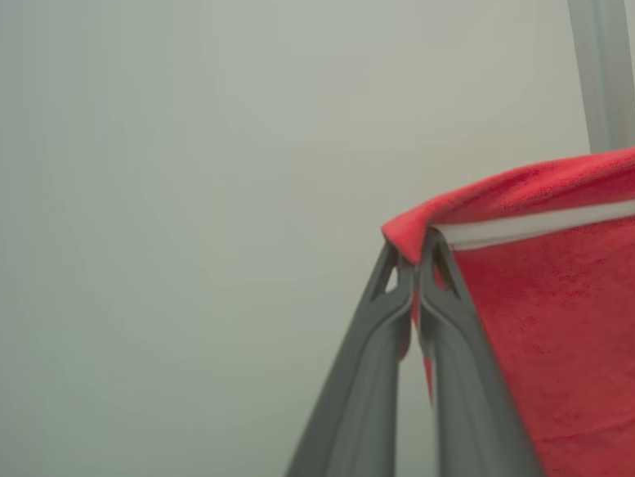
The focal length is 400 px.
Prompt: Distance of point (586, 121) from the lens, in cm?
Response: 44.8 cm or so.

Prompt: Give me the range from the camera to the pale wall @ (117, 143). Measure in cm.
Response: Somewhere near 48.0 cm.

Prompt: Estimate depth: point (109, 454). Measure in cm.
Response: It's 62.1 cm away.

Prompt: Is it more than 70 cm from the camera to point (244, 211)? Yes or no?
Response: no

